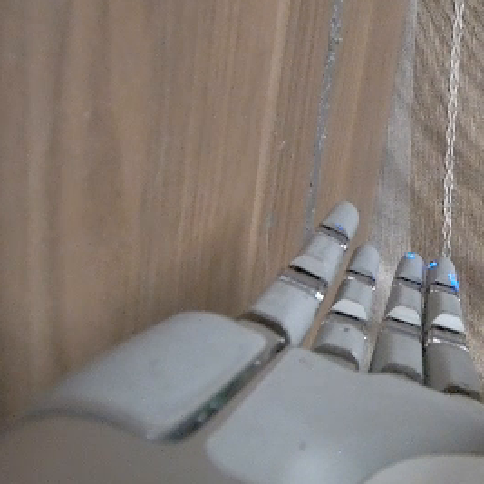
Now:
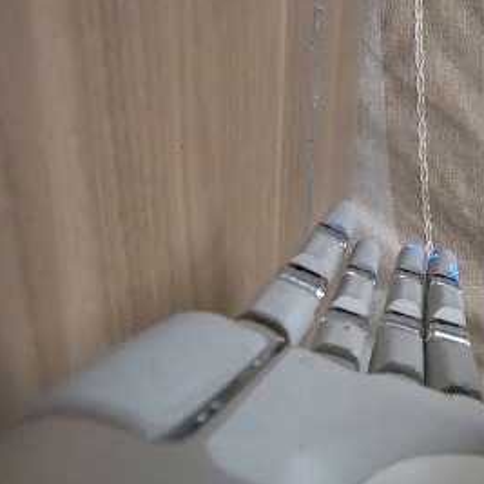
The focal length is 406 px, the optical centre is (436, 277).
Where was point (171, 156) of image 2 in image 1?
[19, 192]
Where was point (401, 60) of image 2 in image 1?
[432, 109]
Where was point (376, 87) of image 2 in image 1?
[402, 134]
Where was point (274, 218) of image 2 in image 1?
[244, 275]
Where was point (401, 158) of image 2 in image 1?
[424, 210]
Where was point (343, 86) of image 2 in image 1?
[364, 129]
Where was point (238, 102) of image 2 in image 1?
[186, 128]
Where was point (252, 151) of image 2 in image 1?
[210, 192]
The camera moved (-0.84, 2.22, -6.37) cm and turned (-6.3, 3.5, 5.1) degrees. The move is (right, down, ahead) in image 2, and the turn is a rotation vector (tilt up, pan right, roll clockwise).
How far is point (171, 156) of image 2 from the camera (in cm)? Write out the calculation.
Match in image 1: (19, 192)
Lens distortion: small, but non-square pixels can throw off triangulation
Depth ≈ 15.4 cm
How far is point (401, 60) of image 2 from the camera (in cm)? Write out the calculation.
Match in image 1: (432, 109)
Lens distortion: small, but non-square pixels can throw off triangulation
Depth ≈ 57.3 cm
